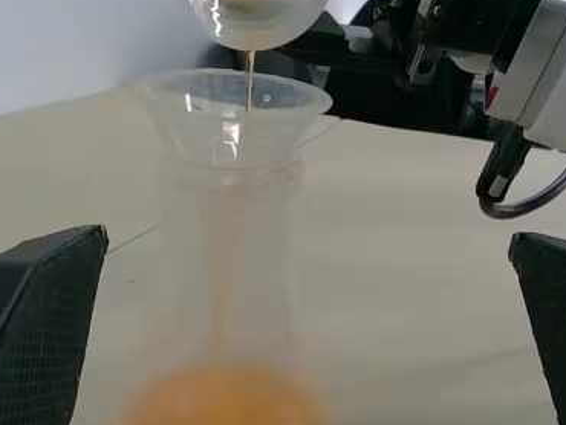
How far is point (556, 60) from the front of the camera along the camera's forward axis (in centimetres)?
18.9

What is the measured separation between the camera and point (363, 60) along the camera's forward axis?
0.242m

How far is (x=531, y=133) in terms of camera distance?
0.206 meters

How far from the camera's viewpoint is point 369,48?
0.796ft

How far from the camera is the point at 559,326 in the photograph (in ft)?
0.287

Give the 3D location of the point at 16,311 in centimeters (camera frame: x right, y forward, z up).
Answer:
(-3.0, 6.6, -1.1)

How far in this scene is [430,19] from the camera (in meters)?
0.199

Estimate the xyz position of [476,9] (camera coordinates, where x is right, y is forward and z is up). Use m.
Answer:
(0.062, 0.194, 0.065)

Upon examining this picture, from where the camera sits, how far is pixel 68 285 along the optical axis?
3.23 inches

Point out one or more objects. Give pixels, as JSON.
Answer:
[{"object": "funnel", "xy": [237, 113]}, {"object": "bottle", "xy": [224, 347]}]

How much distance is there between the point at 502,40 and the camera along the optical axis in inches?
7.74
